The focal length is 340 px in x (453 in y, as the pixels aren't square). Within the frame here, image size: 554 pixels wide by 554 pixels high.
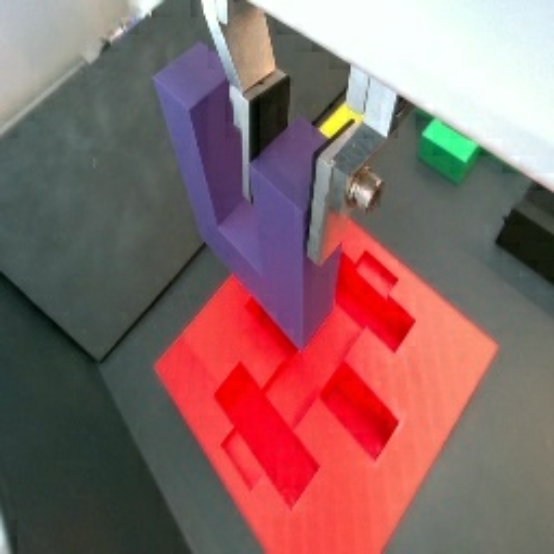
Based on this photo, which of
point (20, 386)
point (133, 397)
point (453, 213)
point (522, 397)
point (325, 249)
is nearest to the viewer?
point (325, 249)

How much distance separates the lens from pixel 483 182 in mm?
426

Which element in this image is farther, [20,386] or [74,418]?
[74,418]

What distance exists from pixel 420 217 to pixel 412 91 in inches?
15.05

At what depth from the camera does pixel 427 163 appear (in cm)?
45.2

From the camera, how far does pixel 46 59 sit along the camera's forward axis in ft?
2.317

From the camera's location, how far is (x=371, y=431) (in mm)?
327

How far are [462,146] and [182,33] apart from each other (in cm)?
36.4

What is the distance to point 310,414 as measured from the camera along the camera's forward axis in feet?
0.984

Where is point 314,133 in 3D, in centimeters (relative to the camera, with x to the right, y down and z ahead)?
(1.9, -4.8, 14.9)

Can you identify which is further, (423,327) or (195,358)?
(195,358)

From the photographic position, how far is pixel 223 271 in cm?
43.9

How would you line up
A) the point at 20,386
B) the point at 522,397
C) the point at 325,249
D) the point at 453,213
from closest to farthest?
1. the point at 325,249
2. the point at 20,386
3. the point at 522,397
4. the point at 453,213

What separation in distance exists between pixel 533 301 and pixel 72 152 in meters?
0.524

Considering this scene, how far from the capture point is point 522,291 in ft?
1.197

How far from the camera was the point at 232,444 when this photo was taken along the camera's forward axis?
0.310 metres

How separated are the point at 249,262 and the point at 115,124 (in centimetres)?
28.9

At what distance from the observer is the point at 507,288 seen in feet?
1.209

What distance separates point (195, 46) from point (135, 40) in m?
0.276

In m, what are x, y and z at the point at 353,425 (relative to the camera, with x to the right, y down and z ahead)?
(0.082, 0.107, 0.332)

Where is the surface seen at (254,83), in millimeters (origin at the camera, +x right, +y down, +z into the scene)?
(-6, -59, 134)

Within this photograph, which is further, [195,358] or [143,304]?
[143,304]

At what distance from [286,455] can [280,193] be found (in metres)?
0.253
